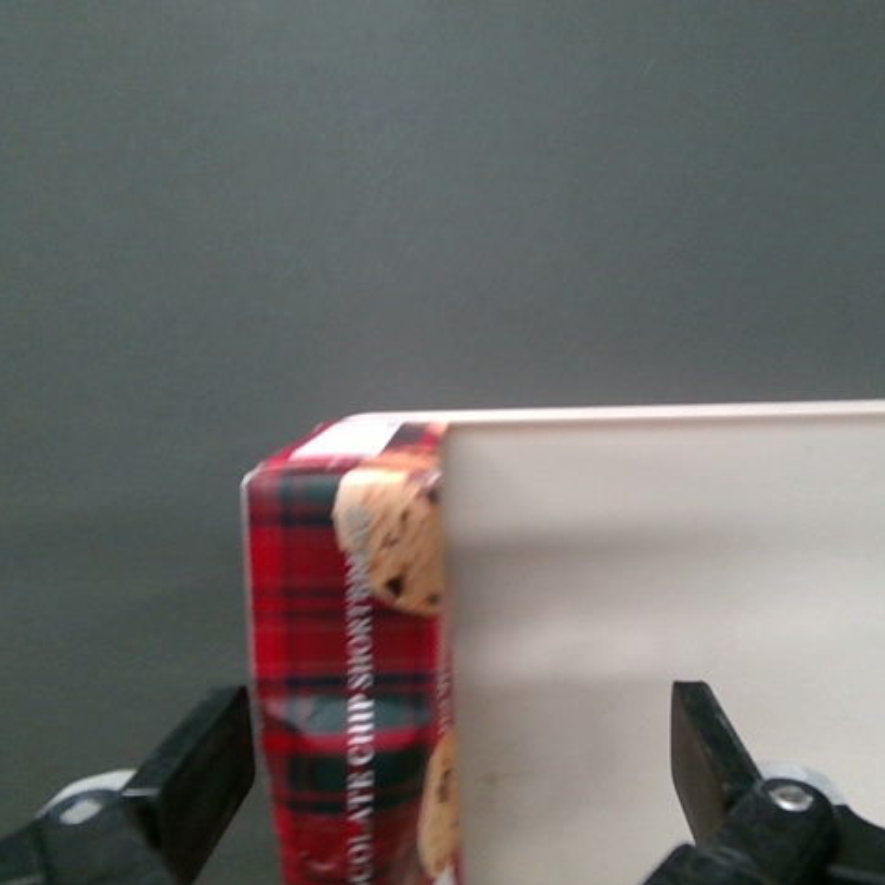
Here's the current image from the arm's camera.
the box at (344,686) L/R: Left
